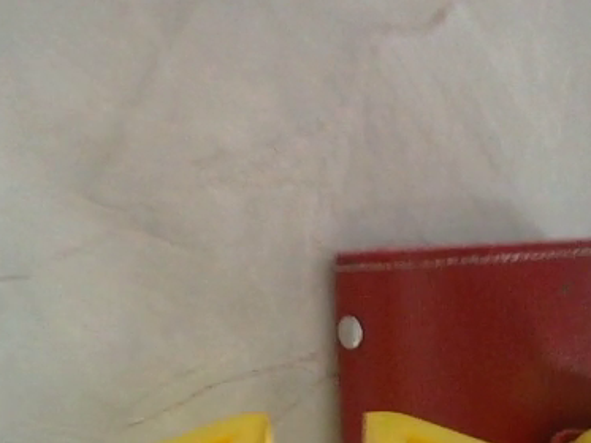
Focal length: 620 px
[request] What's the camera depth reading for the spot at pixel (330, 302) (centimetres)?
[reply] 13.2 centimetres.
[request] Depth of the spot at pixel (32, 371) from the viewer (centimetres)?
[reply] 10.4 centimetres.
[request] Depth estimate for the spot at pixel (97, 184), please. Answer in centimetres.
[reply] Close to 11.2 centimetres.
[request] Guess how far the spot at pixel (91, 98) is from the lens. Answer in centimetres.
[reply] 11.2 centimetres.
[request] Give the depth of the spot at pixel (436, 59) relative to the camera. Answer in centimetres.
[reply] Roughly 15.2 centimetres.
